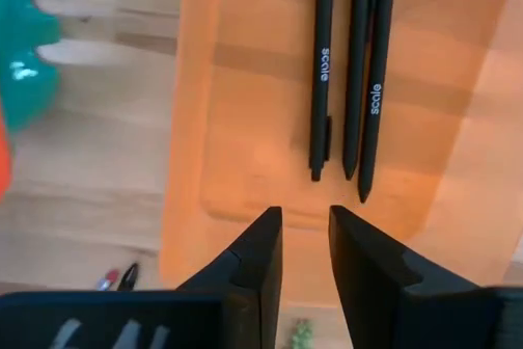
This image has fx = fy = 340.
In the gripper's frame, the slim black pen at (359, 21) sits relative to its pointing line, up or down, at 6.4 centimetres up.
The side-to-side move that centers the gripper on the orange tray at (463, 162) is 12.2 centimetres to the right.
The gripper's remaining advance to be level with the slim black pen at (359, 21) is 11.4 centimetres.
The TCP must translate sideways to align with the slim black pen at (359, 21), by 3.7 centimetres to the right.
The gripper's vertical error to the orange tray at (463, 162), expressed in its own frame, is 2.8 centimetres down.
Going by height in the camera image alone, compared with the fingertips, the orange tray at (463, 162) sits higher.
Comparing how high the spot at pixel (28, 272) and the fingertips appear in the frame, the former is lower.
